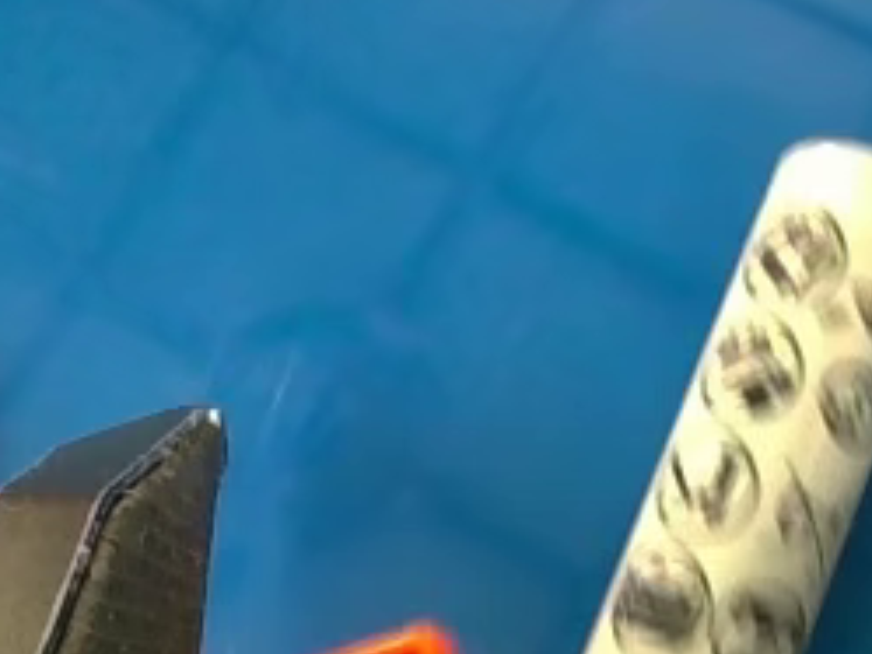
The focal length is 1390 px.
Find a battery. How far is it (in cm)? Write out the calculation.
Location: (754, 477)
Endpoints: (667, 442), (856, 515)
Apparent span = sqrt((856 - 667)^2 + (515 - 442)^2) = 203 px
True span: about 1.4 cm
Depth = focal length * true span / apparent span = 1390 * 1.4 / 203 = 9.6 cm
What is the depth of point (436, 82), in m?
0.13
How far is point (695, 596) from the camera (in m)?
0.10
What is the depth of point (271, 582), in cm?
11.8
